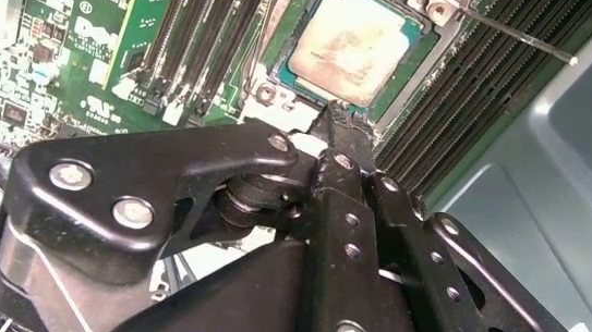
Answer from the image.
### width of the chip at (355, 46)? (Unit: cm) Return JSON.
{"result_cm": 4.3}

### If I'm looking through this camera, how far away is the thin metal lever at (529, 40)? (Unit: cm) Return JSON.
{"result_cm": 18.8}

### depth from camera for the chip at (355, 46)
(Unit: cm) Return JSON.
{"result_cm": 18.7}

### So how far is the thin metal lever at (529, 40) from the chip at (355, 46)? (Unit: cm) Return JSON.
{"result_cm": 7.6}

